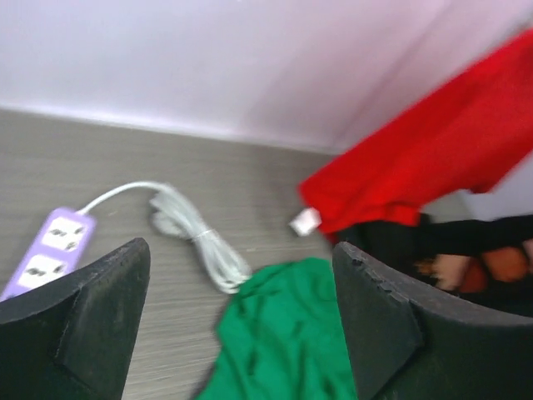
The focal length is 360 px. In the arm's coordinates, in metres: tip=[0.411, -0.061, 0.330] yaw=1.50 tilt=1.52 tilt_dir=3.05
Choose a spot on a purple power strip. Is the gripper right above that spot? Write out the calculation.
Purple power strip: at (52, 256)
Spot straight below the gripper: (123, 382)
Gap right in the image: about -0.101 m
Gap up in the image: about 0.110 m
Image right, in the arm's axes = (cos(yaw), sin(yaw)) = (cos(1.50), sin(1.50)) = (0.071, 0.997)
Image up, in the arm's axes = (-sin(yaw), cos(yaw)) = (-0.997, 0.071)
Move = gap right * image right + gap up * image up = -0.101 * (0.071, 0.997) + 0.110 * (-0.997, 0.071) = (-0.117, -0.093) m
Goal = tip + move = (0.411, -0.061) + (-0.117, -0.093) = (0.294, -0.154) m
Length of the move = sqrt((-0.117)^2 + (-0.093)^2) = 0.149 m
Lined up (within 0.02 m)? 0.149 >= 0.02, so no
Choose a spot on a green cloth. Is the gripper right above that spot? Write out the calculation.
Green cloth: at (283, 357)
Spot straight below the gripper: (123, 382)
Gap right in the image: about 0.186 m
Gap up in the image: about 0.039 m
Image right, in the arm's axes = (cos(yaw), sin(yaw)) = (cos(1.50), sin(1.50)) = (0.071, 0.997)
Image up, in the arm's axes = (-sin(yaw), cos(yaw)) = (-0.997, 0.071)
Move = gap right * image right + gap up * image up = 0.186 * (0.071, 0.997) + 0.039 * (-0.997, 0.071) = (-0.026, 0.188) m
Goal = tip + move = (0.411, -0.061) + (-0.026, 0.188) = (0.385, 0.127) m
Length of the move = sqrt((-0.026)^2 + 0.188^2) = 0.190 m
Lined up (within 0.02 m)? 0.190 >= 0.02, so no
